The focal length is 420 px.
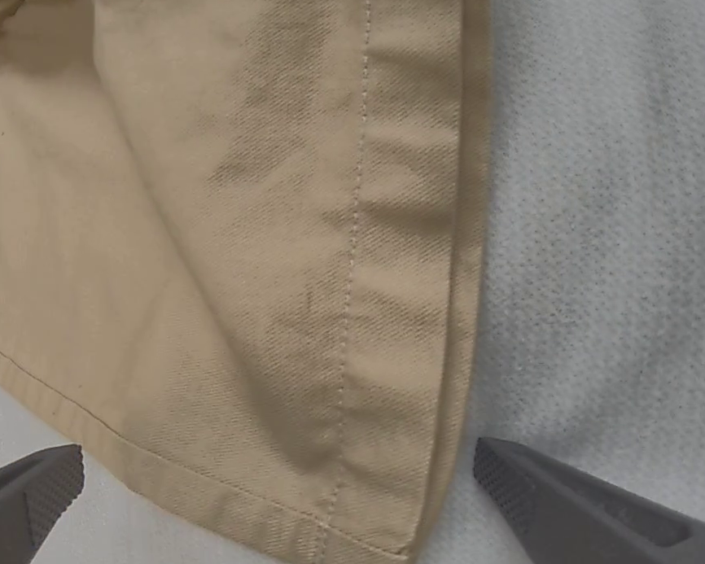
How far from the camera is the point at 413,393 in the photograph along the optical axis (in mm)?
77

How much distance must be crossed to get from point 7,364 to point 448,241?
18.4 centimetres

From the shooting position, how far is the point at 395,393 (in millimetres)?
78

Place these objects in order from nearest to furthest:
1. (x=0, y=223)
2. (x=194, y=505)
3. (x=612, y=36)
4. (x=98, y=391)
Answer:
1. (x=612, y=36)
2. (x=194, y=505)
3. (x=98, y=391)
4. (x=0, y=223)

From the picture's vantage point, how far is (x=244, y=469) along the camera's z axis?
94mm

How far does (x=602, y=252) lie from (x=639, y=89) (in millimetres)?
35

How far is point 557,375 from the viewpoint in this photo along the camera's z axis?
0.253 ft

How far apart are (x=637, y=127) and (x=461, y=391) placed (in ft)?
0.203

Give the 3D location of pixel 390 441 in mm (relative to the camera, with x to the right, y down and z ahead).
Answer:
(8, 30, 80)

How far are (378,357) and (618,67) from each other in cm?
7.7

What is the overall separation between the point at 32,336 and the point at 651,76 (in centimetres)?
21.3

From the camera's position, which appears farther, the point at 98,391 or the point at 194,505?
the point at 98,391

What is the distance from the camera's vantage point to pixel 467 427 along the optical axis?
8.0 cm

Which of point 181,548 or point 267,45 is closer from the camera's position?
point 267,45

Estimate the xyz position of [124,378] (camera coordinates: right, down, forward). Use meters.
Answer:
(-0.069, 0.031, 0.117)

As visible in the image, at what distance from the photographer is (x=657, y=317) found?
7.1cm

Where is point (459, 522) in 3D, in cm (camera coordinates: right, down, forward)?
(2.3, 4.8, 8.0)

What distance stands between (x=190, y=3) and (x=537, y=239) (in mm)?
98

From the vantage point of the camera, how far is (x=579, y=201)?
7.8cm

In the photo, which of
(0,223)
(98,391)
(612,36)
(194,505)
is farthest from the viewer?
(0,223)

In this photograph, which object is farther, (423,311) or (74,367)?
(74,367)

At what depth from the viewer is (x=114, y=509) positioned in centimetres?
11.6

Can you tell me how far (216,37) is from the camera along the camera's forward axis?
87 millimetres
